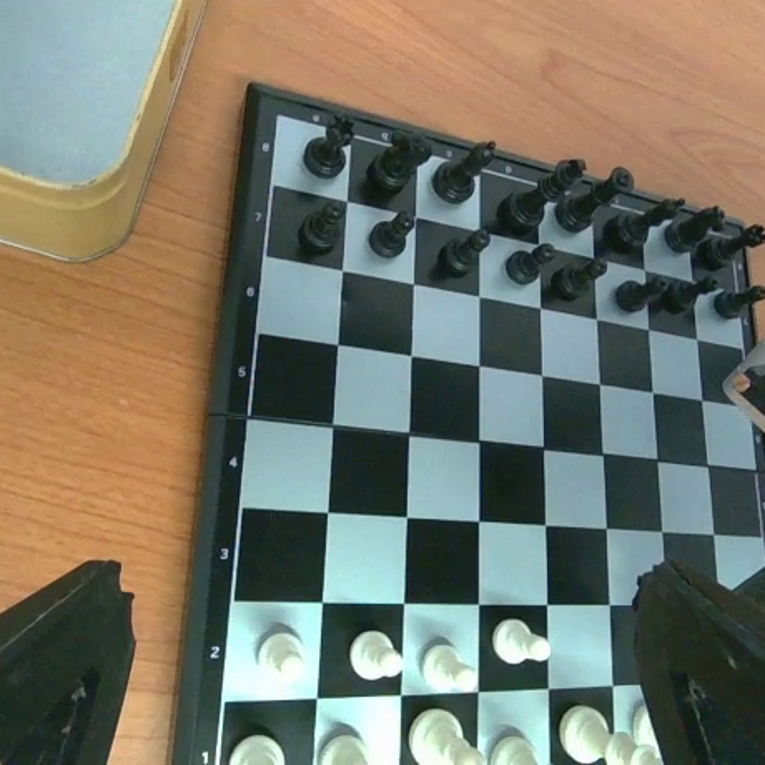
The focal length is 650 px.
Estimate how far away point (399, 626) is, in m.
0.240
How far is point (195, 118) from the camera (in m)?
0.274
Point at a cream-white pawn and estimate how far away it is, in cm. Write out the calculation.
Pixel: (444, 672)
Edges: (449, 646), (449, 689)
Span in pixels = 689 - 646 = 43 px
Physical span ~ 1.5 cm
Depth = focal length * physical span / span in pixels = 650 * 1.5 / 43 = 22.7 cm
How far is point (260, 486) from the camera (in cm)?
23.4
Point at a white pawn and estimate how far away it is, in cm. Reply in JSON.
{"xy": [516, 644], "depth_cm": 24.6}
